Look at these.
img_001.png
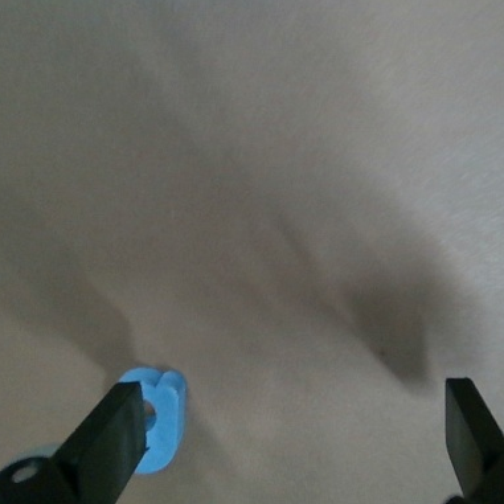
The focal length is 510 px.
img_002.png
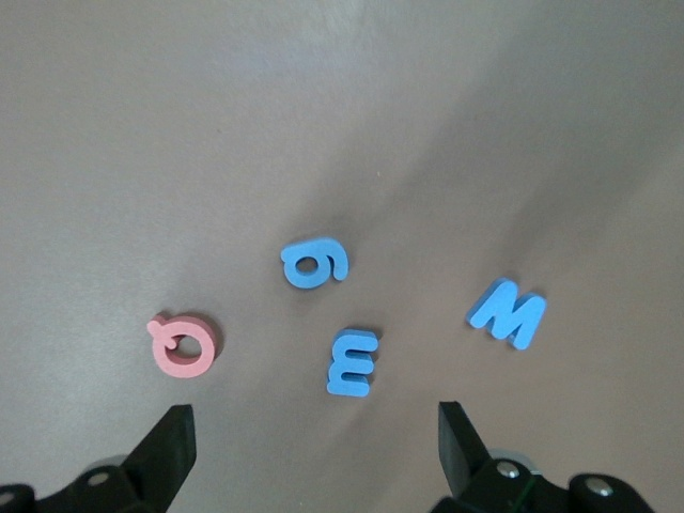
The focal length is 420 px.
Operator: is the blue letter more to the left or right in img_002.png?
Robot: Right
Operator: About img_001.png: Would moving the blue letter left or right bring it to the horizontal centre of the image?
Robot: Right
